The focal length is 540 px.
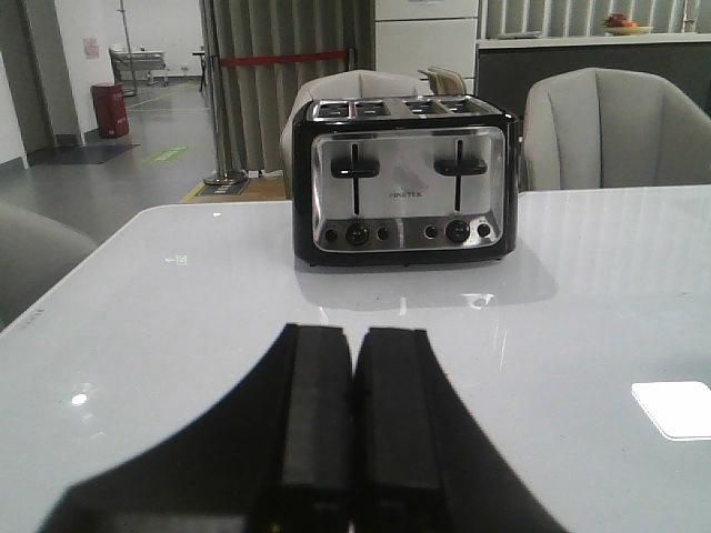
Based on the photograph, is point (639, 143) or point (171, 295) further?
point (639, 143)

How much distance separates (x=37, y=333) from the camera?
1.753 ft

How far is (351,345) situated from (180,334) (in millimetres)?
167

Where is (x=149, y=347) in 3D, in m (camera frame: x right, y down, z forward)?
(-0.190, 0.097, 0.503)

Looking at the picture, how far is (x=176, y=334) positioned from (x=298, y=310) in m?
0.120

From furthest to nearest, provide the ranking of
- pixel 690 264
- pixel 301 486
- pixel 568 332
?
pixel 690 264 > pixel 568 332 > pixel 301 486

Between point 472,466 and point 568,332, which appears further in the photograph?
point 568,332

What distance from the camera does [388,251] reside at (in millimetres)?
627

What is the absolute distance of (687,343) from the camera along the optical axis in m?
0.476

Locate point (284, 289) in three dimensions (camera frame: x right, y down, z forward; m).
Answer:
(-0.080, 0.053, 0.610)

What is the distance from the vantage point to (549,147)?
1315mm

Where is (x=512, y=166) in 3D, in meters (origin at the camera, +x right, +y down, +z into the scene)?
(0.175, -0.085, 0.610)

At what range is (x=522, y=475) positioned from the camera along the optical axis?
1.125ft

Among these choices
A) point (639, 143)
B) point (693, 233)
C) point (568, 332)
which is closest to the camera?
point (568, 332)

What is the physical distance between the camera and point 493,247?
0.635 meters

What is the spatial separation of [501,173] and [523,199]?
31.1 centimetres

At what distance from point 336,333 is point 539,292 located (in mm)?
508

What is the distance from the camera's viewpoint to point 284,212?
2.883 feet

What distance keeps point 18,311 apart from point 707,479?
69.0 centimetres

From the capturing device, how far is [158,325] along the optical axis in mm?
541

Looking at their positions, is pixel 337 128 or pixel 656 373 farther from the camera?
pixel 337 128

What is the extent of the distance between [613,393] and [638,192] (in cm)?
59.7

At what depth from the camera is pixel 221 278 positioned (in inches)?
25.39
